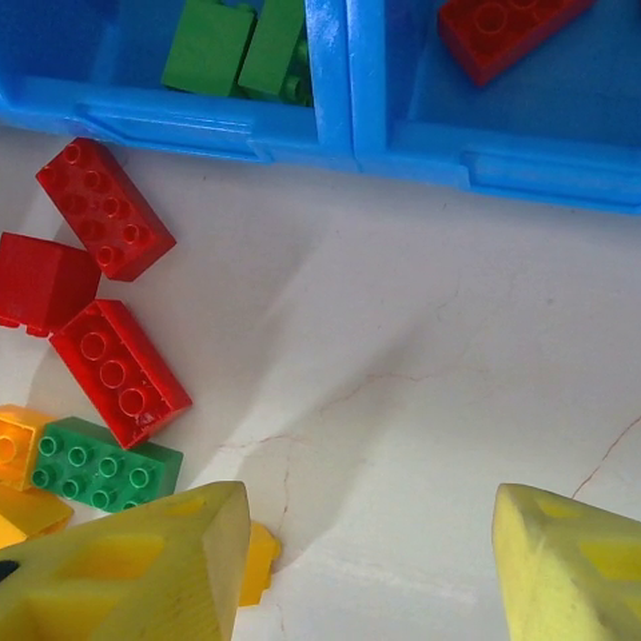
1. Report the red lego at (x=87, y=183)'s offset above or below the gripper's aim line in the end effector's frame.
up 2.1 cm
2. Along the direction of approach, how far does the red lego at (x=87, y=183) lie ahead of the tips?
17.4 cm
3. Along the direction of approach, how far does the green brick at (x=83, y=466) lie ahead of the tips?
11.7 cm
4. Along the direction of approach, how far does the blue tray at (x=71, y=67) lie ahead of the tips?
19.0 cm
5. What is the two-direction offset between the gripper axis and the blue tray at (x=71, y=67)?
left 13.5 cm, then up 6.9 cm
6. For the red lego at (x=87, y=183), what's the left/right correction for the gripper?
left 13.1 cm
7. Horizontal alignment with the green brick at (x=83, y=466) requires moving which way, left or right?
left
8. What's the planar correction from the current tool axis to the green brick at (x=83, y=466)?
left 13.5 cm, then down 9.9 cm
